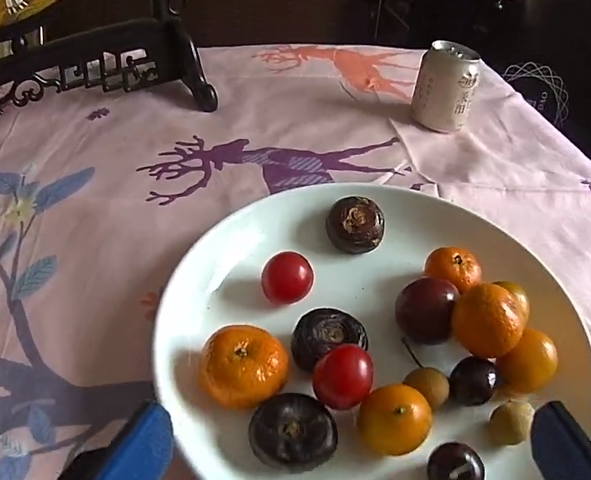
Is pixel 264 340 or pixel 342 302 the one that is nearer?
pixel 264 340

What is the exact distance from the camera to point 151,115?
0.462m

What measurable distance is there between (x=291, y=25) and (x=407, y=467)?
108.9 centimetres

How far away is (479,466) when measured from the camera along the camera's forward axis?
18.8 cm

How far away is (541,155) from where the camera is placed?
1.467 feet

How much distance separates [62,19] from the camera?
0.990 m

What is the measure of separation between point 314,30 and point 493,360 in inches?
41.07

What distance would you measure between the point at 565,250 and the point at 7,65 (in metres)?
0.557

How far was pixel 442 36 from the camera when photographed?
1.073 metres

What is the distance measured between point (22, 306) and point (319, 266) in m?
0.209

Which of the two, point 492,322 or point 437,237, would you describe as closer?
point 492,322

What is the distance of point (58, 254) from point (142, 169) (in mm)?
112

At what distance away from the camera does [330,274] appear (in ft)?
1.002

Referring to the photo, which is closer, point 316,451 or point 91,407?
point 316,451

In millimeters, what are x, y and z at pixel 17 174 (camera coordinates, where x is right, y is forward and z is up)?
(-263, 377, 66)

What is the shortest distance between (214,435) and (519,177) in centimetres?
35.6

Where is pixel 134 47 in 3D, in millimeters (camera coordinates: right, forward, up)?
(-181, 458, 212)

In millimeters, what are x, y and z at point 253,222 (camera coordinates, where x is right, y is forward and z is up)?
(-28, 304, 12)

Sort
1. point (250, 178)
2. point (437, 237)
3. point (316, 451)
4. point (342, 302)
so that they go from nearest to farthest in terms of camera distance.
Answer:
point (316, 451)
point (342, 302)
point (437, 237)
point (250, 178)

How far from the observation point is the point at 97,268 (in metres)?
0.300

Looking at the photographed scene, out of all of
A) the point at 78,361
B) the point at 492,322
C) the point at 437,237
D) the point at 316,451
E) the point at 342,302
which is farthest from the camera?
the point at 437,237

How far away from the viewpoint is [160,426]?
0.108 metres

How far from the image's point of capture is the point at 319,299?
0.949 feet
